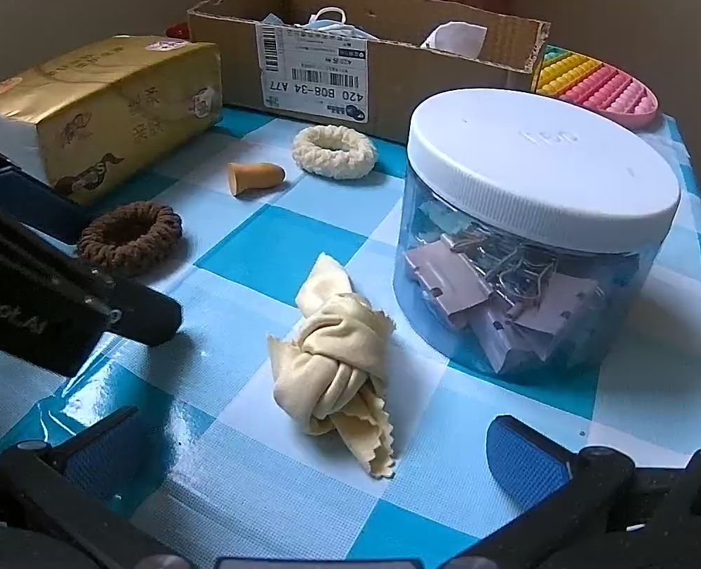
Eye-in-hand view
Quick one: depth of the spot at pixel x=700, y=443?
I'd say 6.1 inches.
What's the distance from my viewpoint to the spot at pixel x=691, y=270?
Estimated at 9.4 inches.
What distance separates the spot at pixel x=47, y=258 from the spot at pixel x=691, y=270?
About 11.2 inches, straight-line.
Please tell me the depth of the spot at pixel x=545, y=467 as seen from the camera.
Roughly 4.1 inches from the viewpoint.
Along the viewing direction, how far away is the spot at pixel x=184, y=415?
Close to 6.2 inches.
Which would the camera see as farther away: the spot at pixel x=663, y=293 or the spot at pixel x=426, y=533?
The spot at pixel x=663, y=293 sits farther back.
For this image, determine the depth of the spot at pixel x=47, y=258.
Around 4.3 inches.
